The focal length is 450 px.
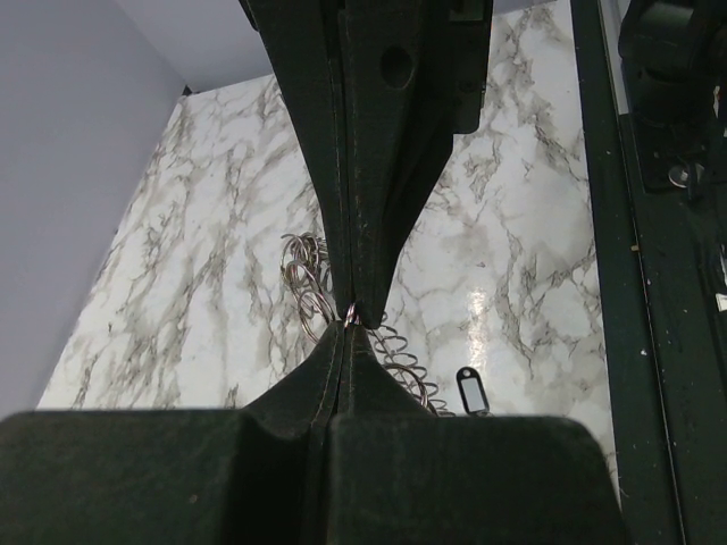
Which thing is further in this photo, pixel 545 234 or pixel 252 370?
pixel 252 370

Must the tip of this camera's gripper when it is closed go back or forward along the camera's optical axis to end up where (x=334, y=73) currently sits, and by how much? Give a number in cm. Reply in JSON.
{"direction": "back", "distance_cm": 3.6}

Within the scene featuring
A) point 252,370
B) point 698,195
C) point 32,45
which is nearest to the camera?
point 698,195

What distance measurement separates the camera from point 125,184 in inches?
30.18

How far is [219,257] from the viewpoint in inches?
24.24

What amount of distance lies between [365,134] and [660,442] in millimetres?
360

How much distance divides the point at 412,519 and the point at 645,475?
1.289ft

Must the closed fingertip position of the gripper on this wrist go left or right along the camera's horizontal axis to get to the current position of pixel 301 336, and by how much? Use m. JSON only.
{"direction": "left", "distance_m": 0.067}

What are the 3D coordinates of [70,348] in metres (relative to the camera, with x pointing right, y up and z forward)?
(-0.431, -0.102, 0.642)

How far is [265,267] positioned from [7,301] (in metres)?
0.354

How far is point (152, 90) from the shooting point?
2.714 feet

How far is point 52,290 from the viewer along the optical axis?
0.645 m

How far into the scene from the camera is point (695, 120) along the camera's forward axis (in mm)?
432

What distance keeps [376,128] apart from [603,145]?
1.501 feet

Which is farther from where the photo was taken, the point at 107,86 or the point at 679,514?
the point at 107,86

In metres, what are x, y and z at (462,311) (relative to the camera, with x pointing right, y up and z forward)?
(0.097, -0.034, 0.447)

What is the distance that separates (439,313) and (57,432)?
1.425 feet

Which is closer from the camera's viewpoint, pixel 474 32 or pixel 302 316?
pixel 474 32

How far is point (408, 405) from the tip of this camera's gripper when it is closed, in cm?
7.0

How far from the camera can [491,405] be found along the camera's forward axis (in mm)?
395

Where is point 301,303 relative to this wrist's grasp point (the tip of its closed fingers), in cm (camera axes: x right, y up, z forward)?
(-6.9, -1.1, 36.8)

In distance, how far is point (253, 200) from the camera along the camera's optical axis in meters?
0.646

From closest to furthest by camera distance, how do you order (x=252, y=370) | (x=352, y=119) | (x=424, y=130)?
(x=352, y=119), (x=424, y=130), (x=252, y=370)

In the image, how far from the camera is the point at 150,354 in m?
0.577

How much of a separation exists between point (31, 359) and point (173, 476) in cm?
74.6

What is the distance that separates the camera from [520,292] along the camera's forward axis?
1.426 feet

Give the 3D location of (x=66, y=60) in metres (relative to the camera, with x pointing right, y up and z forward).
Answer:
(-0.461, 0.334, 0.676)
